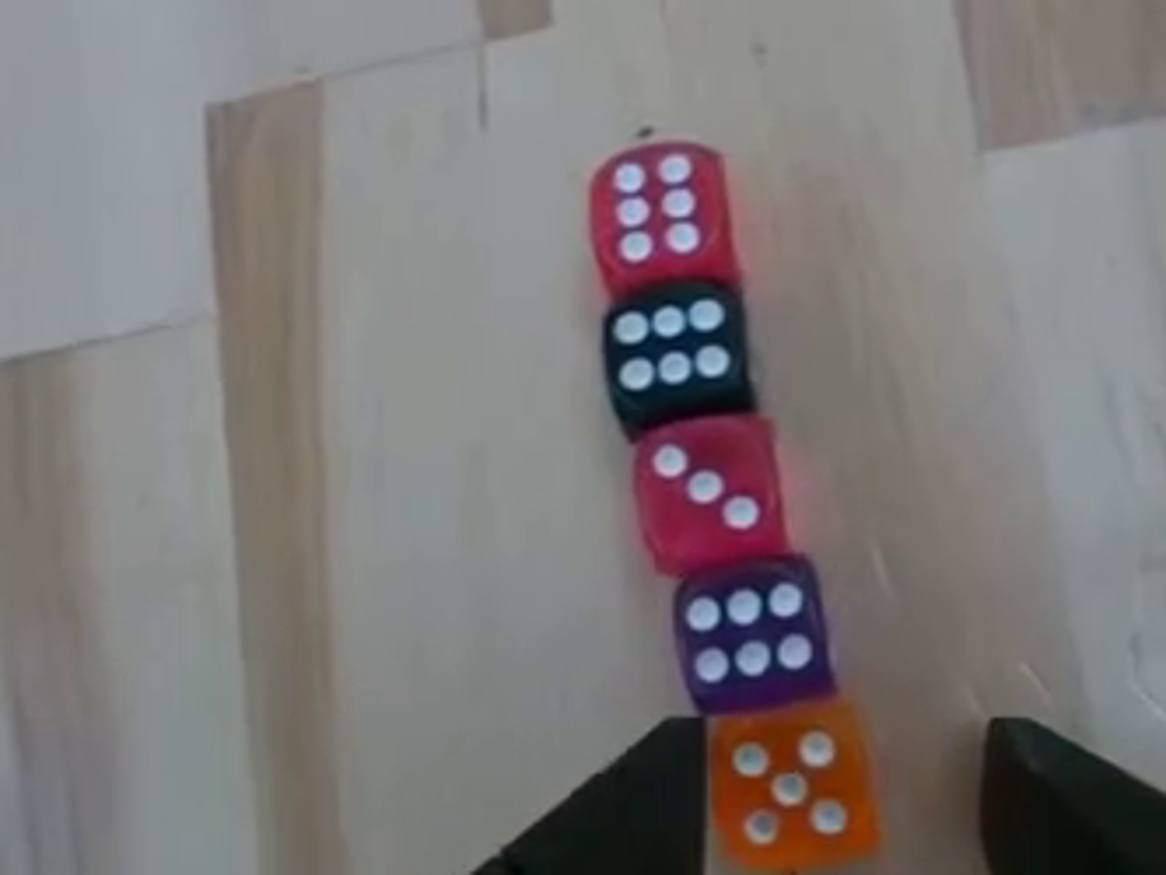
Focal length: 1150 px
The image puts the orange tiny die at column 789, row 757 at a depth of 4 inches.
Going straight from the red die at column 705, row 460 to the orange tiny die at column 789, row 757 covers 1 inch.
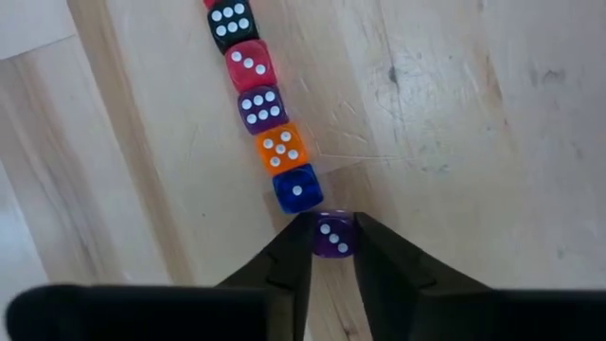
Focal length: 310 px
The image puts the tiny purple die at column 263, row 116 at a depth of 4 inches.
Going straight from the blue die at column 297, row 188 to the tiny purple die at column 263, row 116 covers 1 inch.
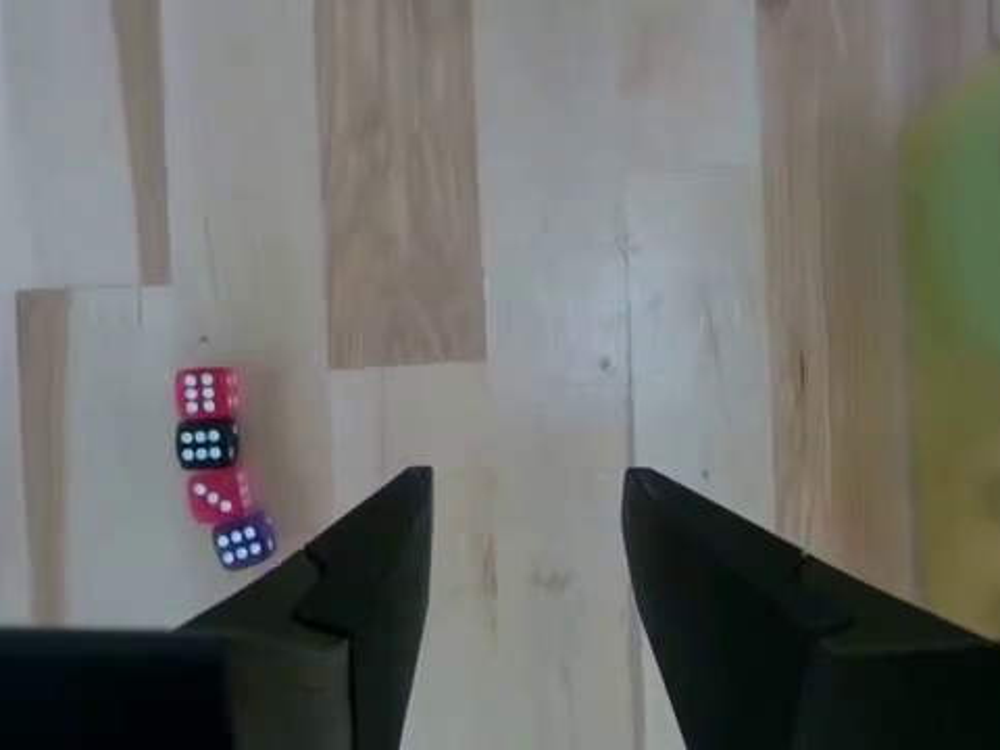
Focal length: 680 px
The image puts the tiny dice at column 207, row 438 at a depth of 7 inches.
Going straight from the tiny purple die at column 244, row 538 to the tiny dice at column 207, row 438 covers 1 inch.
